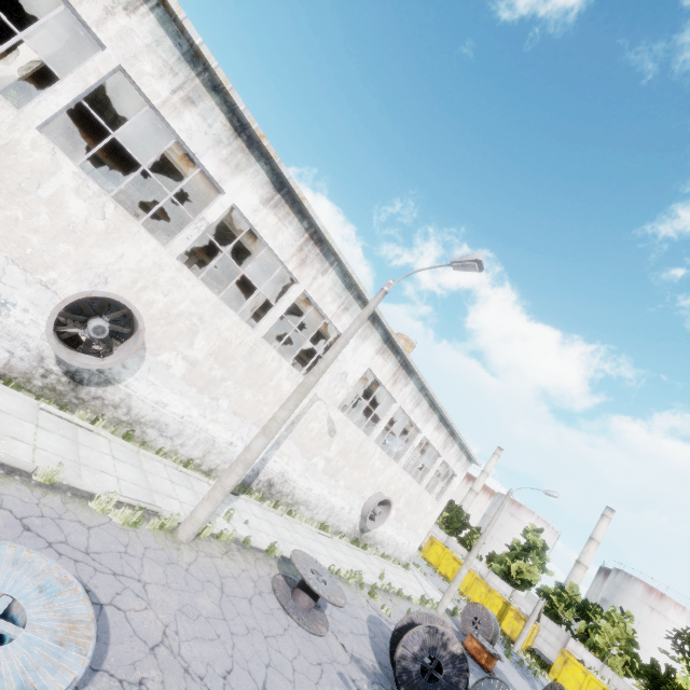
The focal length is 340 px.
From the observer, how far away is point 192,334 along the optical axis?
461 inches

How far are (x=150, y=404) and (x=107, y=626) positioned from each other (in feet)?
24.1

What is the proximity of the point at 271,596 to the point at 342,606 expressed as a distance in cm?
196

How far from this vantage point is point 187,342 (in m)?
11.7

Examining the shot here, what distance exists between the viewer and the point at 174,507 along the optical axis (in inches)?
380

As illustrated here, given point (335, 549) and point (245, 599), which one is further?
point (335, 549)

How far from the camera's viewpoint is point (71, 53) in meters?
15.7

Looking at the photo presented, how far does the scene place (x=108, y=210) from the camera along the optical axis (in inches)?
369

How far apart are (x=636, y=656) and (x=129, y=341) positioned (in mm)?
51753

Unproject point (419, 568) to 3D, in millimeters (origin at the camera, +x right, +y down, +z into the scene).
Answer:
(6383, 19058, 29391)

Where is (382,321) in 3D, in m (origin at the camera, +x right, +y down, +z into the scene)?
(1.80, -1.12, 16.70)

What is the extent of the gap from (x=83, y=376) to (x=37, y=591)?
777cm

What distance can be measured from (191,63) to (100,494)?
37.4 feet

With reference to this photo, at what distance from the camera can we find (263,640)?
24.3ft

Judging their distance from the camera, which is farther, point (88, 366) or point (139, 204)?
point (139, 204)

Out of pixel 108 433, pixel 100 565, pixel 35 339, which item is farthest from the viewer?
pixel 108 433

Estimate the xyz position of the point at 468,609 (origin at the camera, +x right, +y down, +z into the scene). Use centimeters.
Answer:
(772, 1654, 2156)

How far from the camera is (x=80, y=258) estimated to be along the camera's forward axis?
30.5 ft

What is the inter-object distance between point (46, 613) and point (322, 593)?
721cm

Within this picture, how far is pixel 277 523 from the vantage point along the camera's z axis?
48.0 ft

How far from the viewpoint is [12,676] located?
3.05 meters

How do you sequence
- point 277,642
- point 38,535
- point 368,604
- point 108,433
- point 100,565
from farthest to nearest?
point 368,604 > point 108,433 > point 277,642 > point 100,565 > point 38,535
